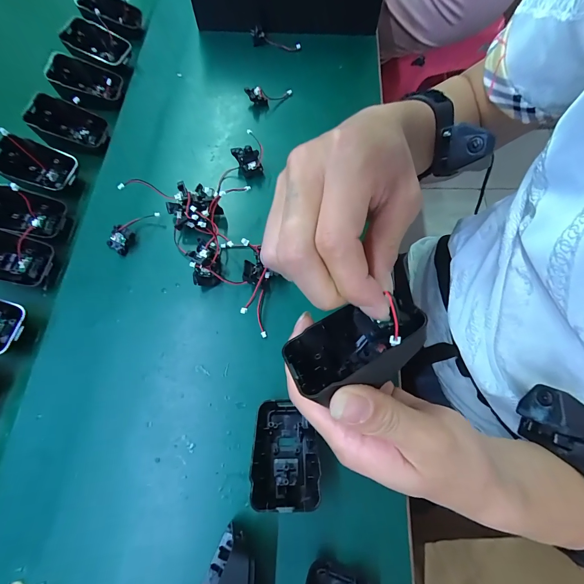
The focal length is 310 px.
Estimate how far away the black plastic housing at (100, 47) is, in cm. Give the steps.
Edge pixels: (59, 34), (131, 65)
True size ~ 9.7 cm
Size in the image = sqrt((131 - 59)**2 + (65 - 34)**2) = 78 px
Distance = focal length * true size / size in the image = 310 * 9.7 / 78 = 38.6 cm
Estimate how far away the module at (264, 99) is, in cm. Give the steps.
Edge pixels: (244, 91), (292, 94)
True size ~ 5.5 cm
Size in the image = sqrt((292 - 244)**2 + (94 - 91)**2) = 48 px
Distance = focal length * true size / size in the image = 310 * 5.5 / 48 = 35.5 cm
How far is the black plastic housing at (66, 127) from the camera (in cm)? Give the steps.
Edge pixels: (26, 109), (108, 144)
True size ~ 9.8 cm
Size in the image = sqrt((108 - 26)**2 + (144 - 109)**2) = 89 px
Distance = focal length * true size / size in the image = 310 * 9.8 / 89 = 34.1 cm
